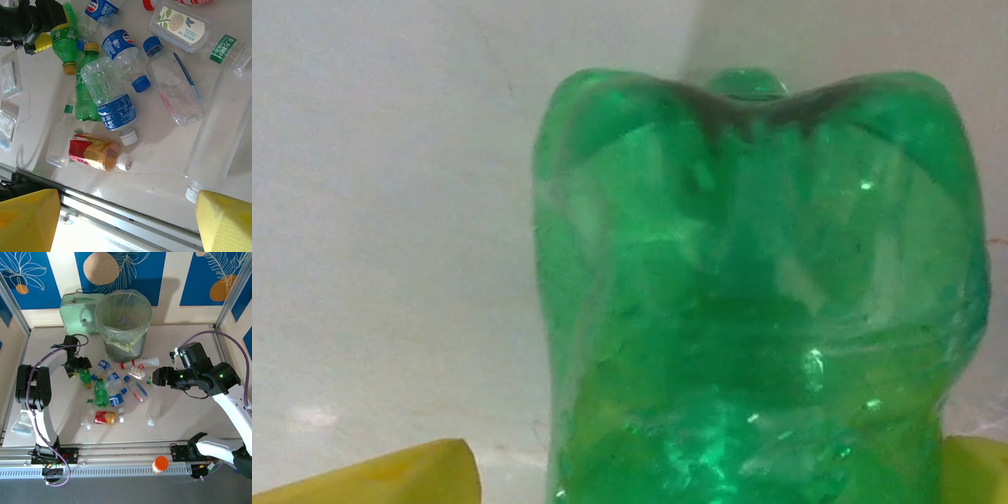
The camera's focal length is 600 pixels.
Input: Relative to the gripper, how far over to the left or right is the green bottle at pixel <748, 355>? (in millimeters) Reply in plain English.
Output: Close to 5 mm right.
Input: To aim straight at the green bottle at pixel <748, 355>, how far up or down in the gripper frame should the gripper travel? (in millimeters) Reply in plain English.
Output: Estimate: 31 mm up.
